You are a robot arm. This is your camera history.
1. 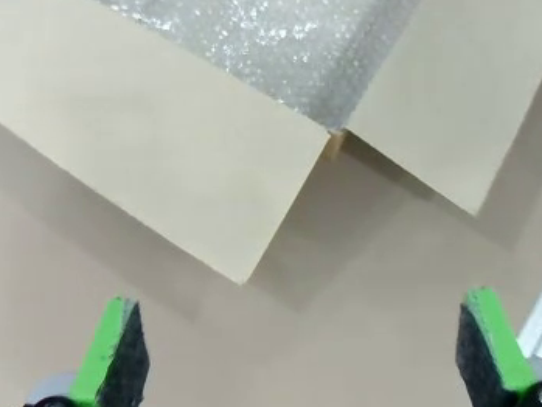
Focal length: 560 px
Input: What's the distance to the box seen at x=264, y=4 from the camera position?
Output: Around 49.6cm.
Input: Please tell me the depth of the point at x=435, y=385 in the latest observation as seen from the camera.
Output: Around 44.9cm.
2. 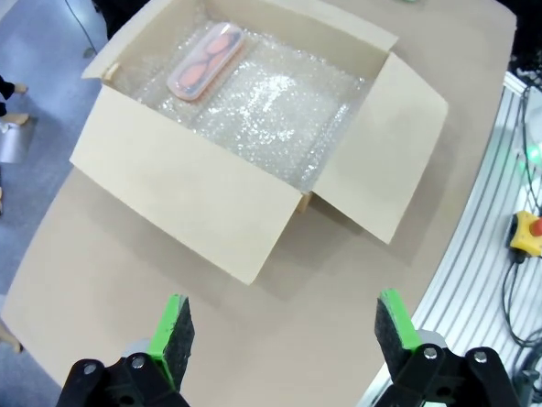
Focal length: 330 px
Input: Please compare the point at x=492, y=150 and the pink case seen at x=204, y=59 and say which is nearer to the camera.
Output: The pink case seen at x=204, y=59.
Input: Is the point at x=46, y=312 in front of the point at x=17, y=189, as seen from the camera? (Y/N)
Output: Y.
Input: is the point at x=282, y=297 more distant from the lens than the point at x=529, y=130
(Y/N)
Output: N.
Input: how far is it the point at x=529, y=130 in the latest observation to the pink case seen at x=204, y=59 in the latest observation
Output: Around 79.4cm.
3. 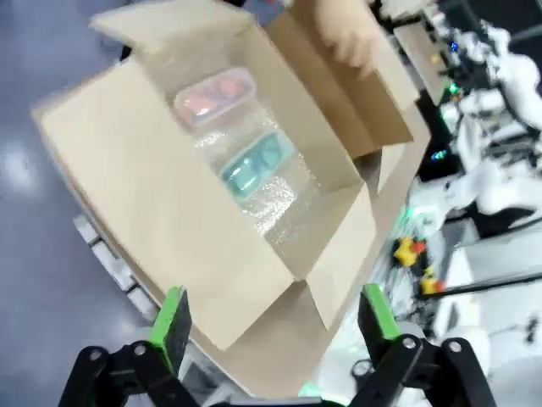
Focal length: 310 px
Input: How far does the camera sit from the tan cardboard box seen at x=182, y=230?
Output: Around 32.5cm.
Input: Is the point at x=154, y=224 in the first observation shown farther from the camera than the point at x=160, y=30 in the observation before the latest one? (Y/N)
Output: N.
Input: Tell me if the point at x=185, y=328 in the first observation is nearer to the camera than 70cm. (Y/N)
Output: Y.
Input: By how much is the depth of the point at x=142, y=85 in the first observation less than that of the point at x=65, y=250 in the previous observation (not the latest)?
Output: 7.9cm.
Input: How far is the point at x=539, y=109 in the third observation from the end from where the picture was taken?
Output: Around 47.5cm.
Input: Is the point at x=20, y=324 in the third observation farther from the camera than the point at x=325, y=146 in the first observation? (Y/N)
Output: Y.
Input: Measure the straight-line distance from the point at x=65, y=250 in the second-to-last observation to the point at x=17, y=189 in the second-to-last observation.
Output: Around 144.2cm.
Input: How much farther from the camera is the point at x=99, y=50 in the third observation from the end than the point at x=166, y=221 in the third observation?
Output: 8.8cm.
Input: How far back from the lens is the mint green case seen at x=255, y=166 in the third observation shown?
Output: Around 48.4cm.
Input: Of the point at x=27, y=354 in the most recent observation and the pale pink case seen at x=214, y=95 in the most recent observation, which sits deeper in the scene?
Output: The point at x=27, y=354 in the most recent observation.
